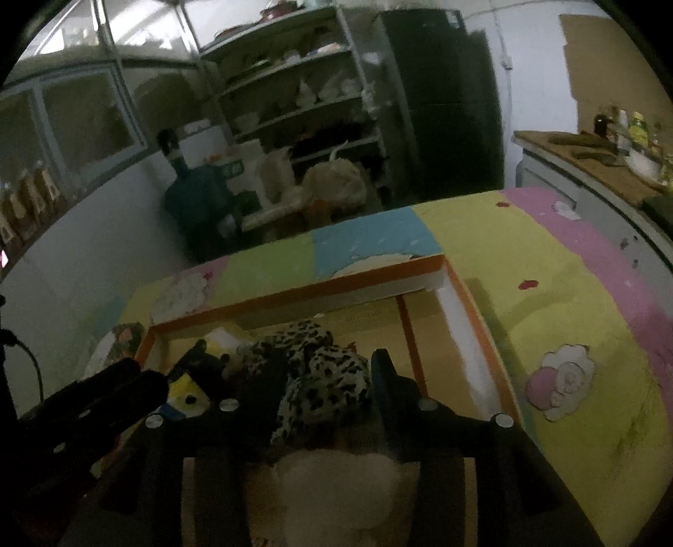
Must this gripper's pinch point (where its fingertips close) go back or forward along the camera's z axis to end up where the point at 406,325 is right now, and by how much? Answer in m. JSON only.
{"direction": "forward", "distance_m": 0.053}

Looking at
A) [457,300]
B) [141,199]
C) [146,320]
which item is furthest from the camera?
[141,199]

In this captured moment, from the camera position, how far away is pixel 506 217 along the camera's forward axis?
237 millimetres

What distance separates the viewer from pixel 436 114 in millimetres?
1269

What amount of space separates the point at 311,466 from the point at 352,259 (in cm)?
20.2

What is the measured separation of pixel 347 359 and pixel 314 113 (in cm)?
196.9

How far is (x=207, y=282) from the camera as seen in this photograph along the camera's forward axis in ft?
1.070

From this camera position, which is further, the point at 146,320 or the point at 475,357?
the point at 146,320

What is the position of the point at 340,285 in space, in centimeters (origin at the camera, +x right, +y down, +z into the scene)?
(0.7, -0.1, 19.6)

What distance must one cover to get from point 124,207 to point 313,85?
5.107ft

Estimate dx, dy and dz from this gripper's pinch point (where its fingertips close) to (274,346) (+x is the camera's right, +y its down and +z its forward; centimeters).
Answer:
(-4.0, 0.4, 4.1)

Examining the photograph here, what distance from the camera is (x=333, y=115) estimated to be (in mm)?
1620

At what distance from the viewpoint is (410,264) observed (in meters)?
0.184

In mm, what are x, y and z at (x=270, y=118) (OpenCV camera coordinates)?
(-441, -1222, 1551)

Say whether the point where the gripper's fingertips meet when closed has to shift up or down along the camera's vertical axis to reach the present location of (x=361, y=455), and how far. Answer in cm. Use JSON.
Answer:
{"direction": "down", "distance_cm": 3.8}

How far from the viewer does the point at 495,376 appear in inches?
4.42

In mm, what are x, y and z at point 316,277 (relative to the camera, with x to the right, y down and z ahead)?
(-15, -10, 262)

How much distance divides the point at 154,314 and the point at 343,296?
0.980 ft

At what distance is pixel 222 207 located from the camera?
2.901 feet

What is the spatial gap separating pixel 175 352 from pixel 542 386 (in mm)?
321

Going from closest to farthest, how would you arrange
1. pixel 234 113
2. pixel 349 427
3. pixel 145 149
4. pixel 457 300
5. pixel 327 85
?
pixel 349 427 → pixel 457 300 → pixel 145 149 → pixel 327 85 → pixel 234 113

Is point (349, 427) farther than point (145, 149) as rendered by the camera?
No

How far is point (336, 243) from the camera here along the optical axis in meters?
0.296

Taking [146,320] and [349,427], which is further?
[146,320]

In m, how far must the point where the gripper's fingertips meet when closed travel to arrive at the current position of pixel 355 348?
0.055

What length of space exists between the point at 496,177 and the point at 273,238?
1.736 metres

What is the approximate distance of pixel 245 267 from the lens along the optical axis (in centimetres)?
32.2
